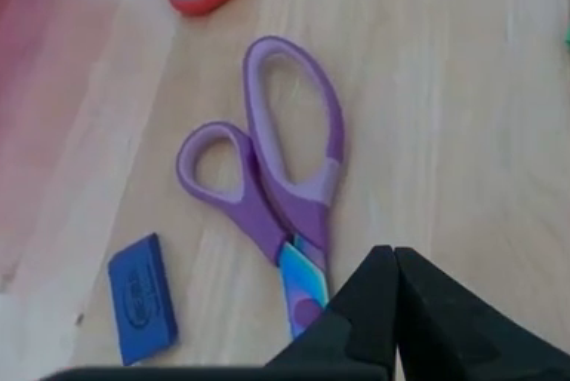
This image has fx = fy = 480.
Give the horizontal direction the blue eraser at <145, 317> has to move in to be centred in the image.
Right

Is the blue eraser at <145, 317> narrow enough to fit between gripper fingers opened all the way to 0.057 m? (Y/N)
Y

